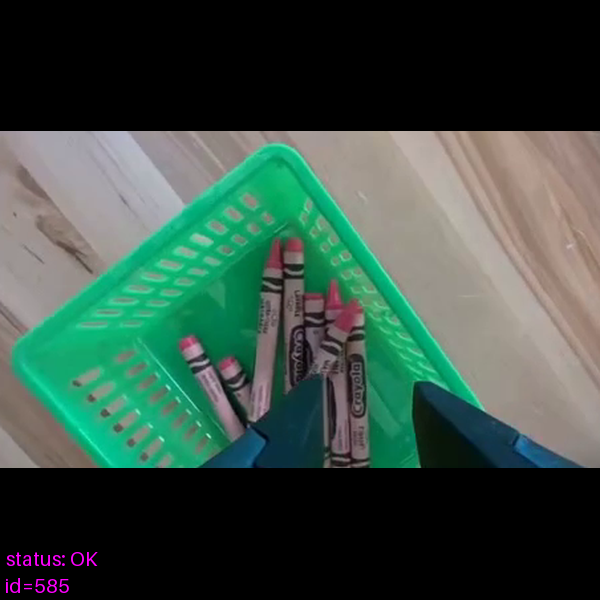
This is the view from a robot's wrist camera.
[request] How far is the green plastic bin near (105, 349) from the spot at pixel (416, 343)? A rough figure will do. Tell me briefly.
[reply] I'd say 0.12 meters.
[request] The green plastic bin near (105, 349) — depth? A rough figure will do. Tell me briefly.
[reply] I'd estimate 0.17 meters.
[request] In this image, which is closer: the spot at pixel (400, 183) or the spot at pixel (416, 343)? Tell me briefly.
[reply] The spot at pixel (416, 343) is closer.
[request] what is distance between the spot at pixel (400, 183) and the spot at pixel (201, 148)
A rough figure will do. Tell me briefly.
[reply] 0.09 meters or so.
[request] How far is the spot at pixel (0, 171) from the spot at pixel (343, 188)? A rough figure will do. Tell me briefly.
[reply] The distance is about 0.15 meters.
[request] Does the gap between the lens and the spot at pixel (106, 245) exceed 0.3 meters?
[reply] no
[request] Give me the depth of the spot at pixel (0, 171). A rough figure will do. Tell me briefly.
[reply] Maybe 0.20 meters.
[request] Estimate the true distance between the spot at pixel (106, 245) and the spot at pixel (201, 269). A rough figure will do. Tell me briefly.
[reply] Best guess: 0.05 meters.
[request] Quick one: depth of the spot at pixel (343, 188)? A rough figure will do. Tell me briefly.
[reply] Maybe 0.19 meters.
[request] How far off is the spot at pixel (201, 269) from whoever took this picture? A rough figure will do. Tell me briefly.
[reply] 0.18 meters.
